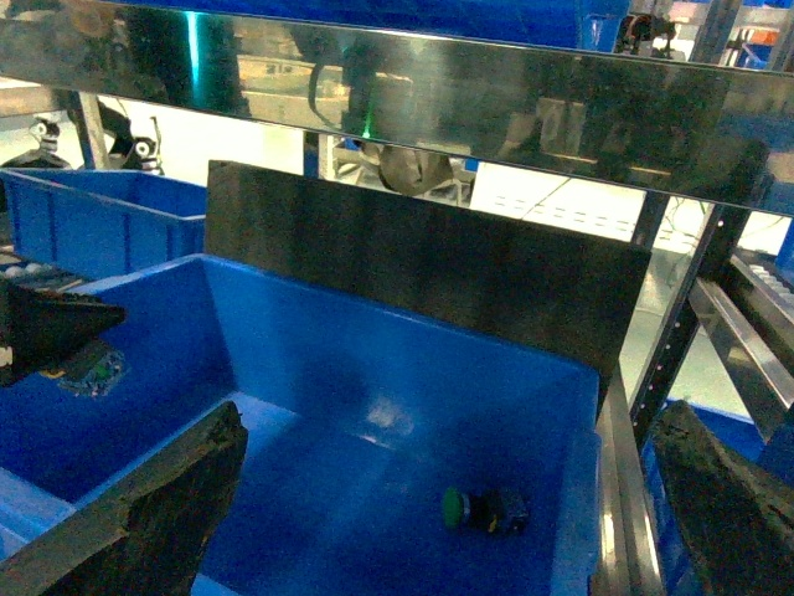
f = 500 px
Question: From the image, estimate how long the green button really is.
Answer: At full length, the green button measures close to 8.0 centimeters.

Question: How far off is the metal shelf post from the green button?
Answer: The direct distance between the green button and the metal shelf post works out to 58.2 centimeters.

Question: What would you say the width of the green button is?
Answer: A grasp on the green button requires a jaw opening of about 3.7 centimeters.

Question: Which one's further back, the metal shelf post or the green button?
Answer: Comparing how far the metal shelf post and the green button are from the camera, the farther is the metal shelf post.

